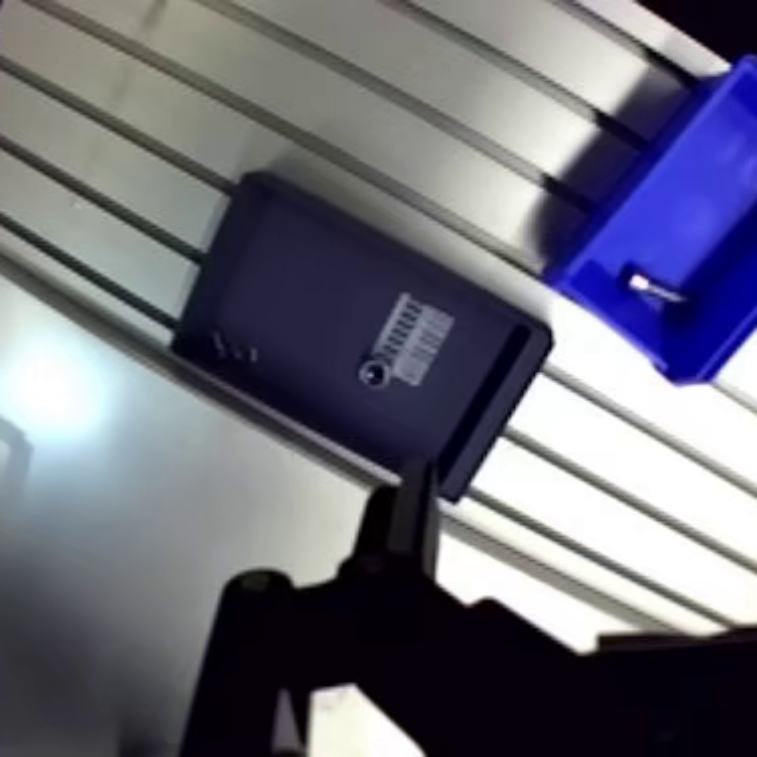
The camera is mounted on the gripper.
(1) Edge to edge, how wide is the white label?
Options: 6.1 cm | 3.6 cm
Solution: 3.6 cm
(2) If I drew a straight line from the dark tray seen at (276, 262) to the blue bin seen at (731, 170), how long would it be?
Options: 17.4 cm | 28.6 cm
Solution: 28.6 cm
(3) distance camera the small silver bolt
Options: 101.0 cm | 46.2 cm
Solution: 46.2 cm
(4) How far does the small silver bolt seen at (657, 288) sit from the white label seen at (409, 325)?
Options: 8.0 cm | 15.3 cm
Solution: 15.3 cm
